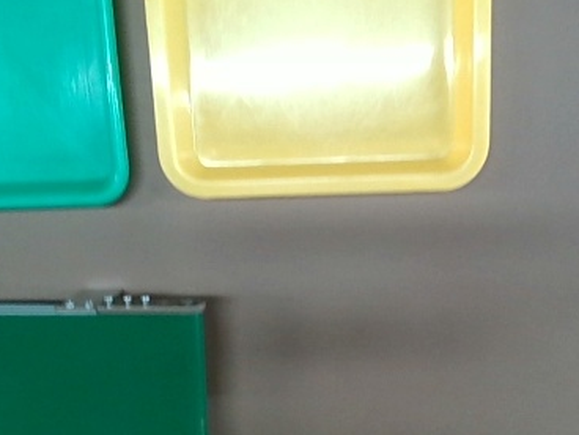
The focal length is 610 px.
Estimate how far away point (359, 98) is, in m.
0.502
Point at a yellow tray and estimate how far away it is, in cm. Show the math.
Pixel: (318, 10)
Edge pixels: (150, 39), (490, 39)
Apparent size = 490 − 150 = 340 px
True size ≈ 26.4 cm
Distance = focal length × true size / apparent size = 610 × 26.4 / 340 = 47.4 cm
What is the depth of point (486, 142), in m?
0.485
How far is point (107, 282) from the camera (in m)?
0.534
